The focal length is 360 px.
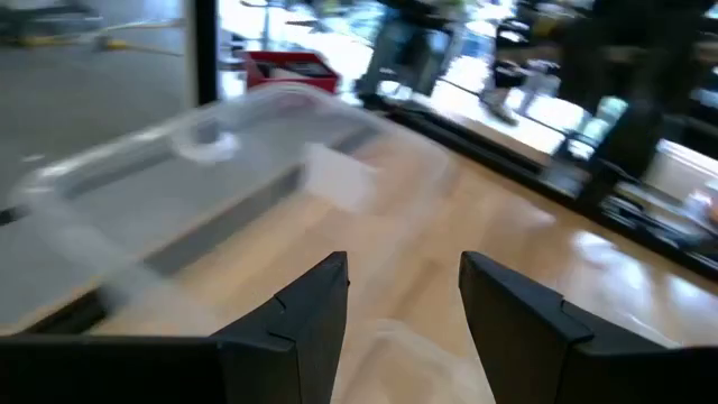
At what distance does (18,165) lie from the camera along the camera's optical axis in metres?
1.422

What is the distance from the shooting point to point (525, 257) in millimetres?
468

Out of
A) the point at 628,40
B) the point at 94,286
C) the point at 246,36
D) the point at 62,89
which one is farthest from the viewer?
the point at 246,36

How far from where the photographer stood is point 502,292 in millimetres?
76

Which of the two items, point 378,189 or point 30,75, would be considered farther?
point 30,75

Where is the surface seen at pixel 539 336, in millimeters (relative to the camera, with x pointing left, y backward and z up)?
(-31, -62, -23)

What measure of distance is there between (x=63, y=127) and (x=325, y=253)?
1.881 meters

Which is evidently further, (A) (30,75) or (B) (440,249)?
(A) (30,75)

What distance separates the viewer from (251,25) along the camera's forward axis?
120.74 inches

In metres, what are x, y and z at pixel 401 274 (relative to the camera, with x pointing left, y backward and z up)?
(-0.043, -0.400, -0.076)

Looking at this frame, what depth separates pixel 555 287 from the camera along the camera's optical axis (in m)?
0.439

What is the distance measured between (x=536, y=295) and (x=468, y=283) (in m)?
0.022

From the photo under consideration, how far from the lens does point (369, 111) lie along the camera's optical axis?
676mm

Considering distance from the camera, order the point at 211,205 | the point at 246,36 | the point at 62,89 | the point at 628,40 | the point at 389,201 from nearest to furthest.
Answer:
the point at 628,40 < the point at 211,205 < the point at 389,201 < the point at 62,89 < the point at 246,36

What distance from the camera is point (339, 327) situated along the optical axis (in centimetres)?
9.1

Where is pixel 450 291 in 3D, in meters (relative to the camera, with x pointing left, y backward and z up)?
(-0.097, -0.398, -0.094)

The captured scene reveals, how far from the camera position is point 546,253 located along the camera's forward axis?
0.486 metres

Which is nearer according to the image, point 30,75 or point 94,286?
point 94,286

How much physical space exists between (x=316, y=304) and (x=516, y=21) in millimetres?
291

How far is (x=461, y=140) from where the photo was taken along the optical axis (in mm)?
648

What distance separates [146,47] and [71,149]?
49.86 inches

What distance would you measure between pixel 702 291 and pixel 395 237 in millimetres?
452

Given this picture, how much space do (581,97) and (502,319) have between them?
0.255 meters
